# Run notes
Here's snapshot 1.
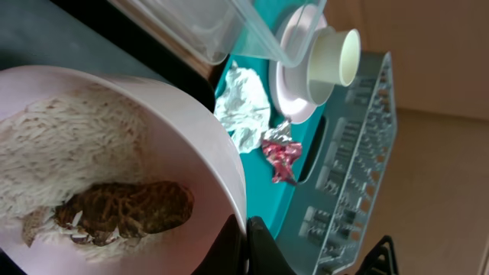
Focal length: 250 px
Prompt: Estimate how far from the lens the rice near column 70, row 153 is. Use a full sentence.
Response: From the lens, the rice near column 70, row 153 is about 120 millimetres away.

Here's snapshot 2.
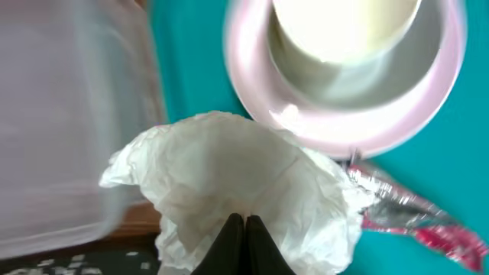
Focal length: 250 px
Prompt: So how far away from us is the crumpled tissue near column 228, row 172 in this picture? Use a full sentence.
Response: The range from the camera to the crumpled tissue near column 228, row 172 is 117 millimetres.

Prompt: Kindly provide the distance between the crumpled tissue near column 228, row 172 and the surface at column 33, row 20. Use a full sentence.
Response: The actual distance between the crumpled tissue near column 228, row 172 and the surface at column 33, row 20 is close to 268 millimetres.

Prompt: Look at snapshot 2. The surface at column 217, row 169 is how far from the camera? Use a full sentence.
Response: The z-distance from the camera to the surface at column 217, row 169 is 118 millimetres.

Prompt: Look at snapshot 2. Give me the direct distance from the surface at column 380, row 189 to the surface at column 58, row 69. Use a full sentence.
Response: Measured in 3D, the distance from the surface at column 380, row 189 to the surface at column 58, row 69 is 309 millimetres.

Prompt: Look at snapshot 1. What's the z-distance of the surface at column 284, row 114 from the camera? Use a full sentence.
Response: The range from the camera to the surface at column 284, row 114 is 387 millimetres.

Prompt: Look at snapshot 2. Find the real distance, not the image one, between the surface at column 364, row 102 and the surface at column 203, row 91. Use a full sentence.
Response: The real-world distance between the surface at column 364, row 102 and the surface at column 203, row 91 is approximately 142 millimetres.

